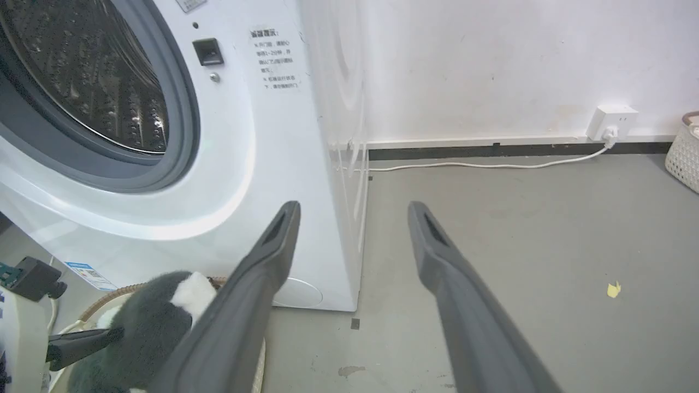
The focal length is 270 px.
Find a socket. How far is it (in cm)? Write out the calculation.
Position in the image: (617, 116)
Endpoints: (590, 123), (634, 123)
Apparent size = 634 - 590 = 44 px
Actual size: about 11.4 cm
Distance = focal length * actual size / apparent size = 270 * 11.4 / 44 = 70.0 cm
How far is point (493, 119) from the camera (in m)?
0.754
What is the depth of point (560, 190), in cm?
69.6
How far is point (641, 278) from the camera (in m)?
0.498
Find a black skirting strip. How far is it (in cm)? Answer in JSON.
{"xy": [634, 148], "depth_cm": 75.2}
